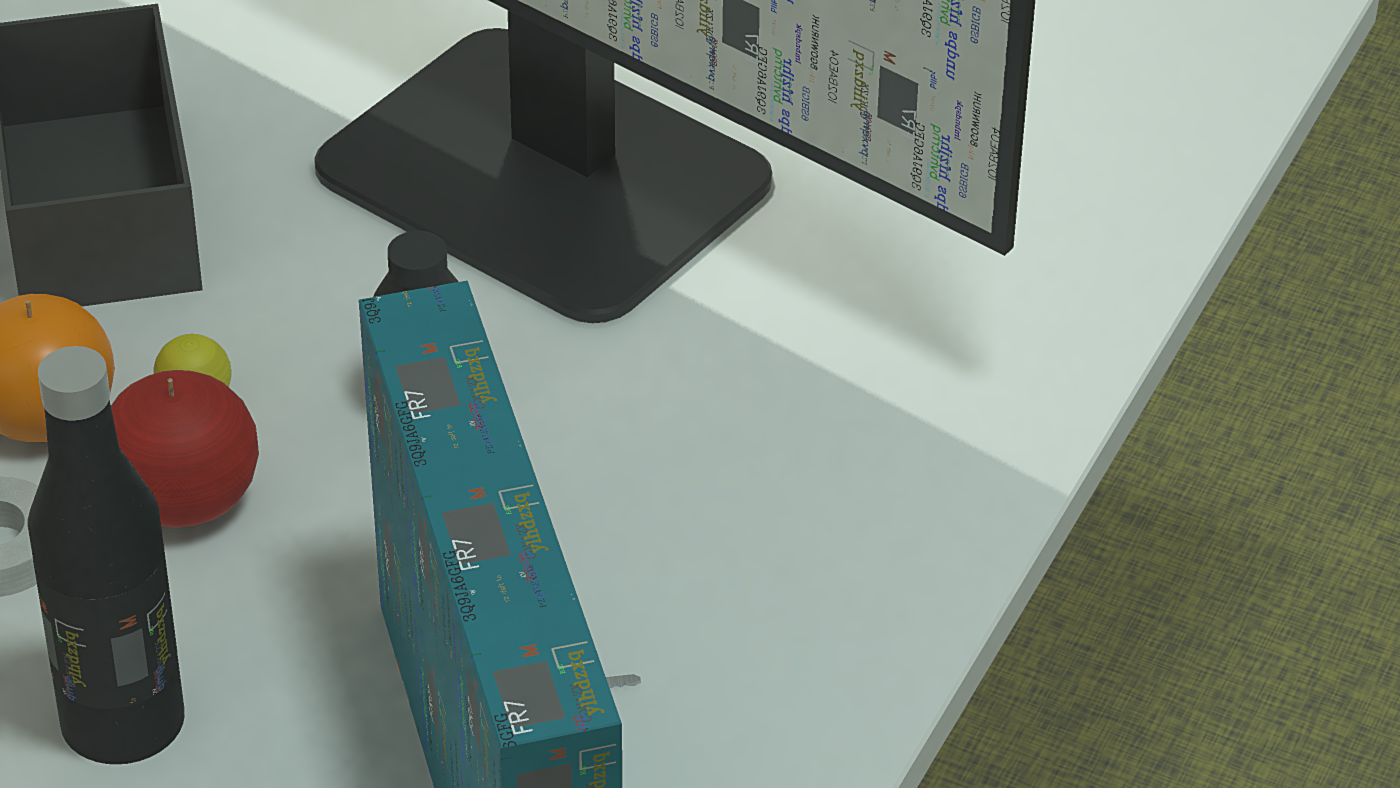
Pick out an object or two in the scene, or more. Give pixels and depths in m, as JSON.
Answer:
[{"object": "monitor", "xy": [660, 180], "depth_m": 2.098}, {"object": "bottle", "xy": [101, 575], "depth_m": 1.708}]

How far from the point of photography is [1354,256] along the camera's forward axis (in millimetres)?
3309

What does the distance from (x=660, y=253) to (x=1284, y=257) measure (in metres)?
1.36

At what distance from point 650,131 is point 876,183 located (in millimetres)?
233

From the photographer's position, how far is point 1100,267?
6.769ft

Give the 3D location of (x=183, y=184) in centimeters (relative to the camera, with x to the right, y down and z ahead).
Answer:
(-27.4, -11.1, 199.3)

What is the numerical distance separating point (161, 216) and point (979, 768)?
3.531 ft

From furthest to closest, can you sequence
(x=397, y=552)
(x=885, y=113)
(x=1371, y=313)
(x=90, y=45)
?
(x=1371, y=313) > (x=90, y=45) > (x=885, y=113) > (x=397, y=552)

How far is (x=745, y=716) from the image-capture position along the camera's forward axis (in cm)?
182.3

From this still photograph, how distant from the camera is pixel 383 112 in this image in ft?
7.02

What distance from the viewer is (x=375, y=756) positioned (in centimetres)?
180.2

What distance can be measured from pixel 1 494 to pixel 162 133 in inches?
12.21

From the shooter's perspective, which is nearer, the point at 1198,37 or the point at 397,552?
the point at 397,552

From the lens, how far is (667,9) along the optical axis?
6.427ft

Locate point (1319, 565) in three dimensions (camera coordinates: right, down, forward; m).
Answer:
(0.500, 0.138, 3.034)

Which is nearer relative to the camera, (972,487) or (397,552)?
(397,552)

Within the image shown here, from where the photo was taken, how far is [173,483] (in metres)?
1.86

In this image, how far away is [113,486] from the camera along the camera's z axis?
1.69 meters
